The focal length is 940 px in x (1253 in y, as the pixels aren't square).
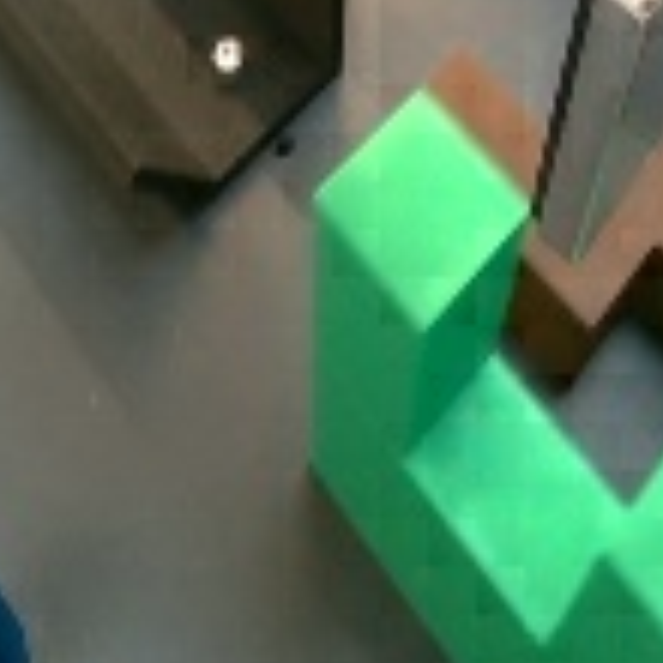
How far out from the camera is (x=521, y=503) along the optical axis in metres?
0.207

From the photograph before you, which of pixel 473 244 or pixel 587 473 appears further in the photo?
pixel 587 473

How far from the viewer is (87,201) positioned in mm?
295

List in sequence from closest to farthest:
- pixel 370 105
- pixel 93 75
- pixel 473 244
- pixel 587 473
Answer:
1. pixel 473 244
2. pixel 587 473
3. pixel 93 75
4. pixel 370 105

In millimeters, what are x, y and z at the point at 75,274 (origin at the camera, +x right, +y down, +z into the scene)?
(-78, -13, 286)

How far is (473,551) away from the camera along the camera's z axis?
0.669 ft

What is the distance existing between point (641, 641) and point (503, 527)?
46 millimetres

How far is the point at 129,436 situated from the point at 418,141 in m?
0.122

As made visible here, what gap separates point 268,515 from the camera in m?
0.262

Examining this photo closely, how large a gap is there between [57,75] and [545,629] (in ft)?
0.566

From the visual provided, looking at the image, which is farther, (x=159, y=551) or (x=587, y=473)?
(x=159, y=551)

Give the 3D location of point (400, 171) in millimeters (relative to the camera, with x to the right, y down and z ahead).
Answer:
(13, -23, 182)

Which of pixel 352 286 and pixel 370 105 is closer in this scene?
pixel 352 286

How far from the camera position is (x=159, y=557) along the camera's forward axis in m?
0.256

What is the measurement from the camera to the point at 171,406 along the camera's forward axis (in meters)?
0.271

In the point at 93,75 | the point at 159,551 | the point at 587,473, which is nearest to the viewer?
the point at 587,473

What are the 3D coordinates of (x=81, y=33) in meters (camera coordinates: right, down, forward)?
(-0.082, -0.074, 0.301)

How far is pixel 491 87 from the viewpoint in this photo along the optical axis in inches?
10.96

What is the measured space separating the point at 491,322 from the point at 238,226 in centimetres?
11.4

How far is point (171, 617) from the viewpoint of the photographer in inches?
9.88

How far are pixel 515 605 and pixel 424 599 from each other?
46 mm

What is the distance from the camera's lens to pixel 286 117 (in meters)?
0.305
